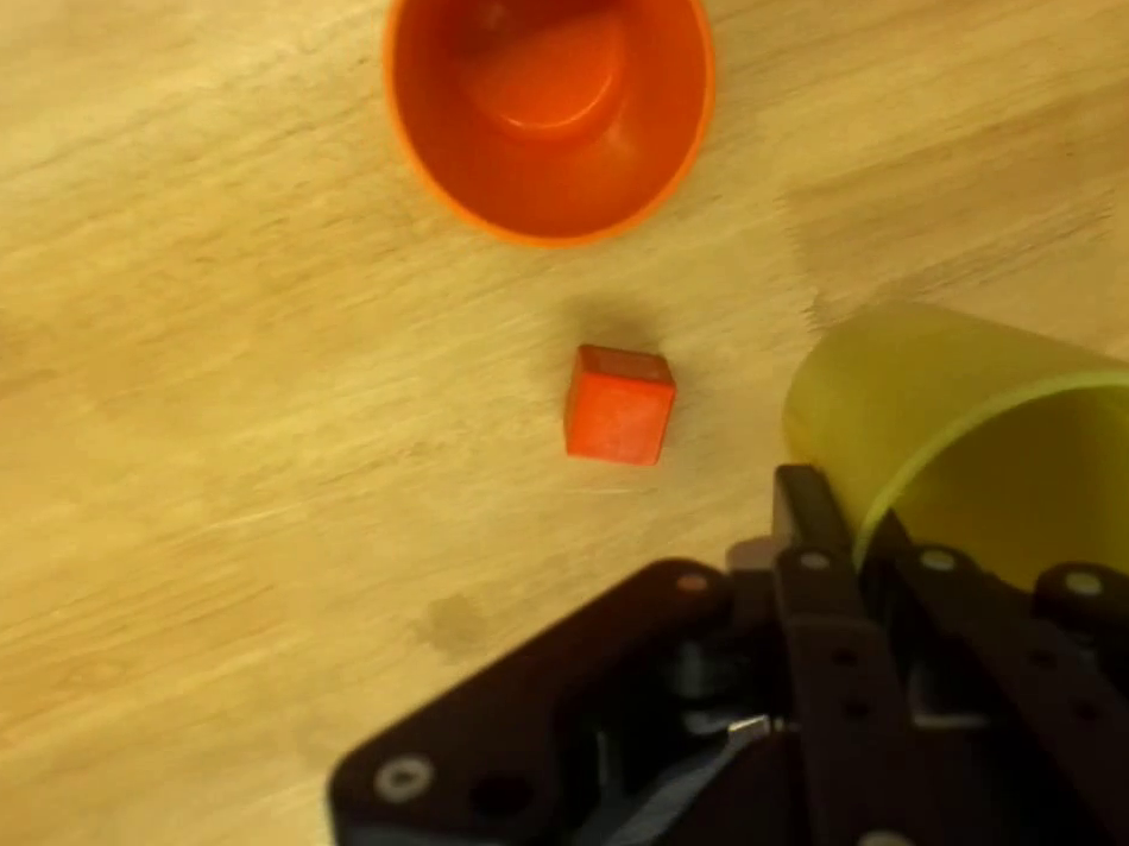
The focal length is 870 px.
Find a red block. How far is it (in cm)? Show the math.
Position in the image: (617, 409)
Edge pixels: (611, 461), (628, 351)
Span in the image = √((628 − 611)² + (461 − 351)²) = 111 px
Actual span ≈ 4.4 cm
Depth = focal length × actual span / span in the image = 870 × 4.4 / 111 = 34.5 cm
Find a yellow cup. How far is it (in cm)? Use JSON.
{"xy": [920, 384], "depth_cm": 15.4}
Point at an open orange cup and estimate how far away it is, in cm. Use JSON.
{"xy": [563, 157], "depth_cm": 28.4}
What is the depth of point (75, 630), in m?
0.377
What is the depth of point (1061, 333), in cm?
38.4
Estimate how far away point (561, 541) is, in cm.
39.6
